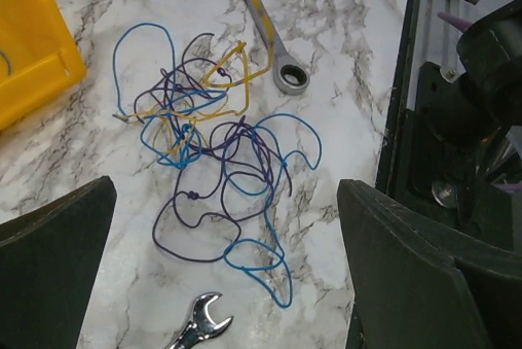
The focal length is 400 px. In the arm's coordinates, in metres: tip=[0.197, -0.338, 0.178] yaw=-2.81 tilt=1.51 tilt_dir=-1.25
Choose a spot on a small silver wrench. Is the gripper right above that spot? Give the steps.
Small silver wrench: at (199, 328)
Going straight down, the gripper lands at: (176, 303)
Offset right in the picture ≈ 0.017 m
Offset up in the picture ≈ -0.015 m
Picture right, in the arm's axes = (cos(yaw), sin(yaw)) = (cos(-2.81), sin(-2.81)) = (-0.946, -0.326)
Picture up, in the arm's axes = (-sin(yaw), cos(yaw)) = (0.326, -0.946)
Move = offset right × picture right + offset up × picture up = 0.017 × (-0.946, -0.326) + (-0.015) × (0.326, -0.946) = (-0.021, 0.009) m
Target = tip + move = (0.197, -0.338) + (-0.021, 0.009) = (0.176, -0.329) m
Length of the move = √((-0.021)² + 0.009²) = 0.023 m
Lined up (within 0.02 m)? 0.023 ≥ 0.02, so no
